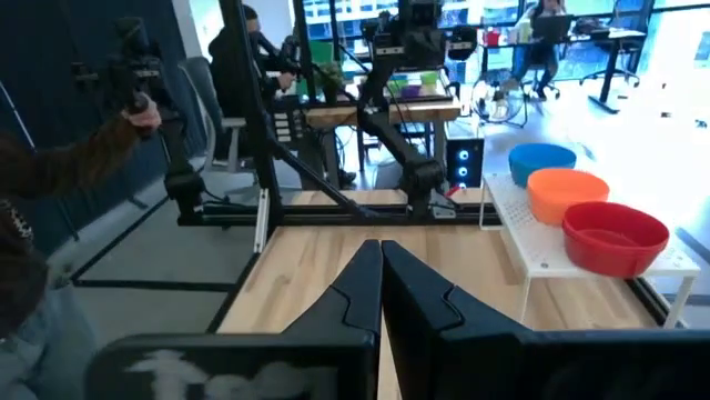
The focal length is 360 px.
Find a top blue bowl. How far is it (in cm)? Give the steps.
Position in the image: (534, 156)
Opposite edges: (510, 171), (565, 148)
Span in the image = sqrt((565 - 510)^2 + (171 - 148)^2) = 60 px
Actual span ≈ 12.0 cm
Depth = focal length * actual span / span in the image = 360 * 12.0 / 60 = 72.0 cm
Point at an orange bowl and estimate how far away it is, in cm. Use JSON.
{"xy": [563, 188], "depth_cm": 61.6}
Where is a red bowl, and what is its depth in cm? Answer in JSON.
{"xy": [622, 253], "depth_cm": 44.5}
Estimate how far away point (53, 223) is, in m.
2.361
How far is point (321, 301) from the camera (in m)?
0.070
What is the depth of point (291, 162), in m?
0.835
